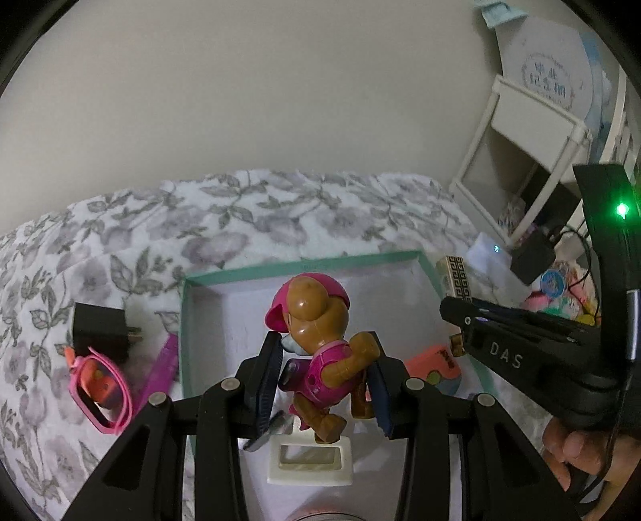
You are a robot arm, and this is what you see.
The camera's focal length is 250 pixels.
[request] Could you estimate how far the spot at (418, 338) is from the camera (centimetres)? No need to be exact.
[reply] 21 cm.
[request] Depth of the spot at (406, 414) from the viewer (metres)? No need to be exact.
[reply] 0.07 m.
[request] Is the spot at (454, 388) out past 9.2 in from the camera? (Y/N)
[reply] N.
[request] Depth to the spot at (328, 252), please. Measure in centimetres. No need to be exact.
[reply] 26 cm.
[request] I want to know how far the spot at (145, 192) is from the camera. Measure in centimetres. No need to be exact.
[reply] 29 cm.
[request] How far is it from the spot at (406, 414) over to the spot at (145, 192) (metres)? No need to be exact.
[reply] 0.40 m.
